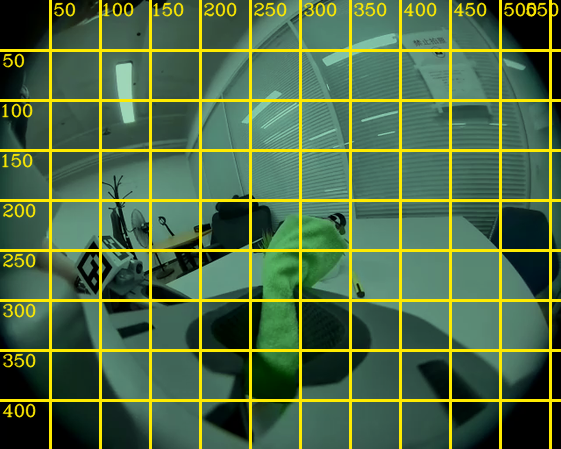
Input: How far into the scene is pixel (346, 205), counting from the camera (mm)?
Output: Approx. 734 millimeters.
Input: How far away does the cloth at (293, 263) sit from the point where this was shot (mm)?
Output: Approx. 106 millimeters.
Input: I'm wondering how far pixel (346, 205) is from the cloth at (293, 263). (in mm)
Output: Approx. 746 millimeters.
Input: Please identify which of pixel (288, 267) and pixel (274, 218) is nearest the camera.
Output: Pixel (288, 267).
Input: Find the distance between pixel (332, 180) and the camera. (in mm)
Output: Approx. 741 millimeters.
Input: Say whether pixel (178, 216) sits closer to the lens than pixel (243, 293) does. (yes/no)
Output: No.
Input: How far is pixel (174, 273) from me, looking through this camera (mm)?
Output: Approx. 2027 millimeters.
